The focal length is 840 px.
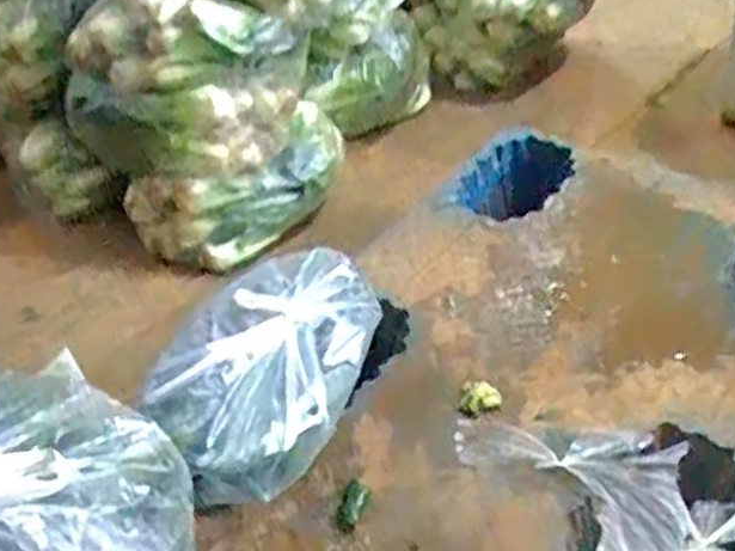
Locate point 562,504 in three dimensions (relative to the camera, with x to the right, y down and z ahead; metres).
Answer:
(0.190, 0.223, 0.811)

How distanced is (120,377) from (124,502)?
0.68 metres

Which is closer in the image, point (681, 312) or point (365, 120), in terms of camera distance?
point (681, 312)

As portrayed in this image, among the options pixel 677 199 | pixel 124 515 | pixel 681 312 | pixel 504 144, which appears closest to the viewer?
pixel 124 515

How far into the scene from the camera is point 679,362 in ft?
3.13

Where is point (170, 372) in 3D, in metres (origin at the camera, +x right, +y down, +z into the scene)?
(-0.201, 0.099, 0.852)

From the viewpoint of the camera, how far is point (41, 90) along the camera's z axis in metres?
1.55

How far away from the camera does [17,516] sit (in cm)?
56.9

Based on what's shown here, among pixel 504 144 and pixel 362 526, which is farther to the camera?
pixel 504 144

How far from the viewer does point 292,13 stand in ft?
4.40

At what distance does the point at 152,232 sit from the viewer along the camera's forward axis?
4.466 feet

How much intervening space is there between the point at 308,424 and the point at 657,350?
0.42 metres

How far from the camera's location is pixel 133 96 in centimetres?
134.7

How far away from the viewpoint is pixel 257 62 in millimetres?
1307

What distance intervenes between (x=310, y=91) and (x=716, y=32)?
3.470 feet

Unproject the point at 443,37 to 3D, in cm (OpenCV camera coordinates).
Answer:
(16.9, -52.5, 184.8)

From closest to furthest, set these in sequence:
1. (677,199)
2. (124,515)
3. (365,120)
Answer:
(124,515) < (677,199) < (365,120)

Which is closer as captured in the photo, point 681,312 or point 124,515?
point 124,515

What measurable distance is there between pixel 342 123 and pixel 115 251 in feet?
1.66

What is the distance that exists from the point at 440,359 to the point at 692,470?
0.972ft

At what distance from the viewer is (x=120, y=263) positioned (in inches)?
54.67

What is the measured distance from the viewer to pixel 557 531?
78.9 cm

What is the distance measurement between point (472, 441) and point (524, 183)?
2.059 ft
